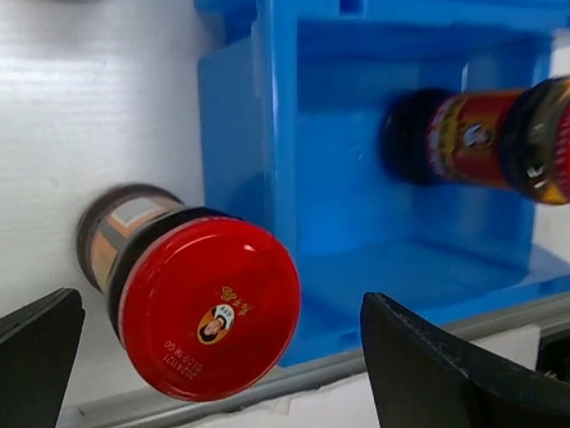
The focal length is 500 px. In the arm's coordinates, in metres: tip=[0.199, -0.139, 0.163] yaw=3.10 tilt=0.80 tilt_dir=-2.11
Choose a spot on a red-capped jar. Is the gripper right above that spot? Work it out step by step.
Red-capped jar: pixel (208, 308)
Where the gripper would land: (196, 287)
Error right in the picture ≈ 0.004 m
Error up in the picture ≈ -0.008 m
Picture right, in the arm's axes = (cos(yaw), sin(yaw)) = (cos(3.10), sin(3.10)) = (-0.999, 0.042)
Picture up, in the arm's axes = (-sin(yaw), cos(yaw)) = (-0.042, -0.999)
Move = error right × picture right + error up × picture up = 0.004 × (-0.999, 0.042) + (-0.008) × (-0.042, -0.999) = (-0.004, 0.008) m
Goal = tip + move = (0.199, -0.139) + (-0.004, 0.008) = (0.195, -0.131) m
Distance to move = √((-0.004)² + 0.008²) = 0.009 m
Lined up (within 0.02 m)? 0.009 < 0.02, so yes
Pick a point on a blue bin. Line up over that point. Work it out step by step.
Blue bin: pixel (374, 10)
Where the gripper would land: (196, 287)
Error right in the picture ≈ 0.085 m
Error up in the picture ≈ 0.099 m
Picture right, in the arm's axes = (cos(yaw), sin(yaw)) = (cos(3.10), sin(3.10)) = (-0.999, 0.042)
Picture up, in the arm's axes = (-sin(yaw), cos(yaw)) = (-0.042, -0.999)
Move = error right × picture right + error up × picture up = 0.085 × (-0.999, 0.042) + 0.099 × (-0.042, -0.999) = (-0.089, -0.095) m
Goal = tip + move = (0.199, -0.139) + (-0.089, -0.095) = (0.110, -0.234) m
Distance to move = √((-0.089)² + (-0.095)²) = 0.130 m
Lined up before the move (within 0.02 m)? 0.130 ≥ 0.02, so no
